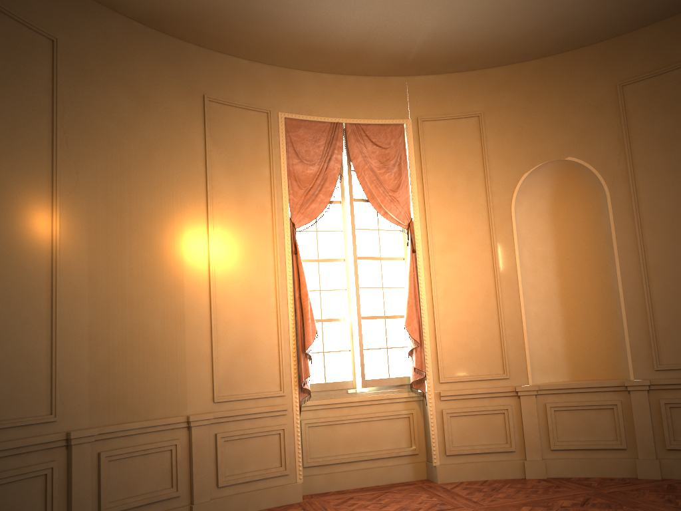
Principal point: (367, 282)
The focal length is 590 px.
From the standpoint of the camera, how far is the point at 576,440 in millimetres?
5699

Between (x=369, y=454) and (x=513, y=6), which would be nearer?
(x=513, y=6)

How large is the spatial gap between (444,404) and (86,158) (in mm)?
3910

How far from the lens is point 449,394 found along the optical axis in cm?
590

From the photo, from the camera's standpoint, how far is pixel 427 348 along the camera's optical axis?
5991mm

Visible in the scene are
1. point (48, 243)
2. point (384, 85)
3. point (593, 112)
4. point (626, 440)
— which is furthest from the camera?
point (384, 85)

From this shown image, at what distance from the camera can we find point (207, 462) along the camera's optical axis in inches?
194

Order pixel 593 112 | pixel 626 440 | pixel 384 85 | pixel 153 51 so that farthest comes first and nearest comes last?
pixel 384 85, pixel 593 112, pixel 626 440, pixel 153 51

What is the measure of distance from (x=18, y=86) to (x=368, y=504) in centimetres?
422

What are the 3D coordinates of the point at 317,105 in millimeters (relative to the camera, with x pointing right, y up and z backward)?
(-521, 1838, -6119)

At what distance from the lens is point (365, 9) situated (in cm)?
514

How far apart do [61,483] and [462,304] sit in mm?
3852

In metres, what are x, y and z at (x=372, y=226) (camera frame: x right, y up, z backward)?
(0.05, 0.59, -6.24)

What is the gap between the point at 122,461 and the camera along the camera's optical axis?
4445 mm

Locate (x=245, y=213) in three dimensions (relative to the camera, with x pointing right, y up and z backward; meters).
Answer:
(-1.15, 0.66, -5.57)

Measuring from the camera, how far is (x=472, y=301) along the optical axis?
6058 mm

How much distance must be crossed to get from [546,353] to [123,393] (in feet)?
13.5

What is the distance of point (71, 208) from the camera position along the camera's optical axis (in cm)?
435

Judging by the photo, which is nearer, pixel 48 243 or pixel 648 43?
pixel 48 243

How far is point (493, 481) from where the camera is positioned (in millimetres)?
5718

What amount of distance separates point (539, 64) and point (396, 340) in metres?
3.27

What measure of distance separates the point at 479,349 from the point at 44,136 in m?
4.24

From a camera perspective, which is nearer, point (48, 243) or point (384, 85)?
point (48, 243)
